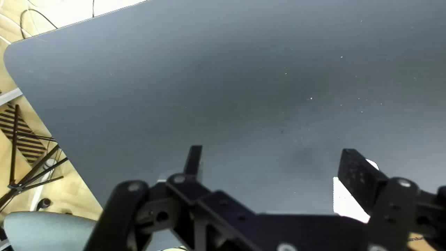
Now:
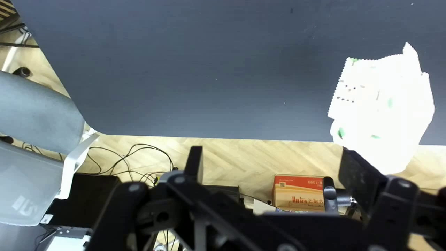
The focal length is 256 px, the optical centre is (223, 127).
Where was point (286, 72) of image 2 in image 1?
[291, 170]
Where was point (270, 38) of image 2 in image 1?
[273, 151]
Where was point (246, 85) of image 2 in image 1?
[262, 186]
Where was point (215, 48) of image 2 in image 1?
[233, 166]
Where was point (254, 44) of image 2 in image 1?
[262, 157]
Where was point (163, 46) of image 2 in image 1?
hidden
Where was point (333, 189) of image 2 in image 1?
out of view
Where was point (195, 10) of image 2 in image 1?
[215, 146]
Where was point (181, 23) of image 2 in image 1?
[206, 156]
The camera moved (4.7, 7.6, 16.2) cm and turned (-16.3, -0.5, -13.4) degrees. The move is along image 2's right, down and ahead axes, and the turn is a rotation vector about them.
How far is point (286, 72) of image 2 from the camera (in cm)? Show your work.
Same point in image 1: (291, 170)
Lens distortion: small
Without the rotation = (291, 170) rotated by (16.3, 0.5, 13.4) degrees = (289, 112)
Parallax in y = 112 - 72 = 40 px
Pixels from centre = 112 - 127 = -15 px
Depth = (focal length × move down - pixels from centre × move ahead) / parallax = (256 × 7.6 - (-15) × 16.2) / 40 = (1945.6 - (-243)) / 40 = 2188.6 / 40 = 54.7 cm
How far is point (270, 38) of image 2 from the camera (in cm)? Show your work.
Same point in image 1: (273, 151)
Lens distortion: small
Without the rotation = (273, 151) rotated by (16.3, 0.5, 13.4) degrees = (277, 90)
Parallax in y = 90 - 38 = 52 px
Pixels from centre = 90 - 127 = -37 px
Depth = (focal length × move down - pixels from centre × move ahead) / parallax = (256 × 7.6 - (-37) × 16.2) / 52 = (1945.6 - (-599.4)) / 52 = 2545 / 52 = 48.9 cm
